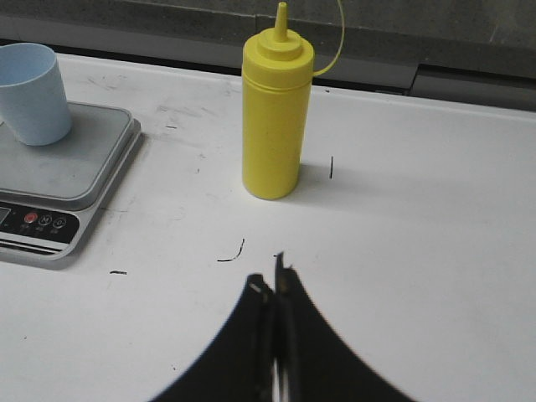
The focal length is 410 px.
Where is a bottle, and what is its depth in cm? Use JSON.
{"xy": [278, 56], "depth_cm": 33.6}
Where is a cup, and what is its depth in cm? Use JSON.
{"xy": [34, 109], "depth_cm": 40.0}
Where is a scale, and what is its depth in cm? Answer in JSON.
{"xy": [56, 184], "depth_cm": 40.9}
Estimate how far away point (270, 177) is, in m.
0.432
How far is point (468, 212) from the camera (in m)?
0.457
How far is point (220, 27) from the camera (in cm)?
55.1
